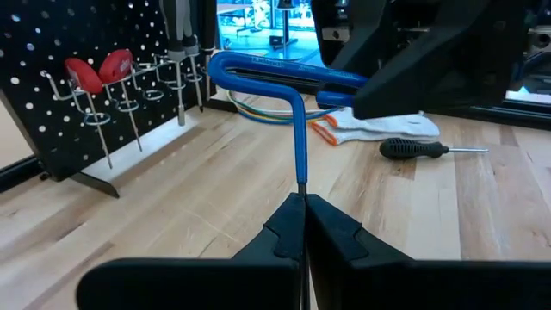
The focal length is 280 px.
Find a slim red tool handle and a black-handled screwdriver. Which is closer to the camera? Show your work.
Slim red tool handle: at (81, 71), depth ≈ 27.2 cm
Black-handled screwdriver: at (399, 149), depth ≈ 37.0 cm
Depths: 27.2 < 37.0
Closer: slim red tool handle
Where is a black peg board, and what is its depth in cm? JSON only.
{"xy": [56, 30], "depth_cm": 28.3}
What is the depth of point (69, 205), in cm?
32.0
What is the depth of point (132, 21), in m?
0.35
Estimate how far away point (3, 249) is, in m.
0.27
